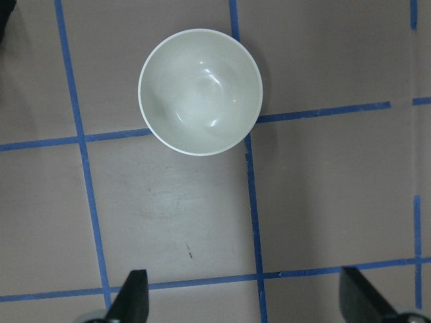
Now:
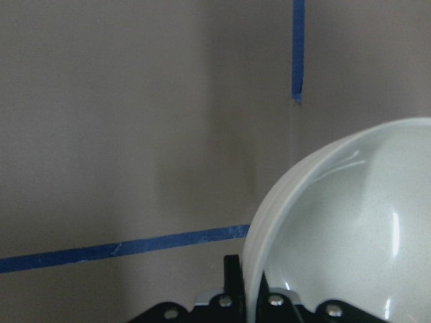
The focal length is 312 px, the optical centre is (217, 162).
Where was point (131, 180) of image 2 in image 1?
[325, 77]
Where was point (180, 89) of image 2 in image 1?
[349, 30]
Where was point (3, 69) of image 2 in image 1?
[272, 29]
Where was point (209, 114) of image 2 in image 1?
[364, 41]
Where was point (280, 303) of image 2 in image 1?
on the gripper
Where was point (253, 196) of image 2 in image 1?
[389, 85]
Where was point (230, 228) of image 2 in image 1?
[376, 103]
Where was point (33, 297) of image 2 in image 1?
[280, 134]
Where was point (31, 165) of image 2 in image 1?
[282, 71]
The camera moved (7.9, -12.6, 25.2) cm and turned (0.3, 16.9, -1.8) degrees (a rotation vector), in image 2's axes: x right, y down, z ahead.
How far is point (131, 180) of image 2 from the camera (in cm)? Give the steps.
In image 1: (325, 77)
Lens distortion: small
With the camera's turn undone = (325, 77) rotated by (-0.3, -16.9, 1.8) degrees = (231, 85)
Parallax in x = 231 − 131 = 100 px
Pixels from centre = 231 − 217 = 14 px
Depth = (focal length × move right − pixels from centre × move ahead) ÷ parallax = (312 × 7.9 − 14 × 25.2) ÷ 100 = (2464.8 − 352.8) ÷ 100 = 2112 ÷ 100 = 21.1 cm
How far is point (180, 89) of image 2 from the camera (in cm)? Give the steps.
In image 1: (349, 30)
Lens distortion: small
With the camera's turn undone = (349, 30) rotated by (-0.3, -16.9, 1.8) degrees = (253, 44)
Parallax in x = 253 − 180 = 73 px
Pixels from centre = 253 − 217 = 36 px
Depth = (focal length × move right − pixels from centre × move ahead) ÷ parallax = (312 × 7.9 − 36 × 25.2) ÷ 73 = (2464.8 − 907.2) ÷ 73 = 1557.6 ÷ 73 = 21.3 cm
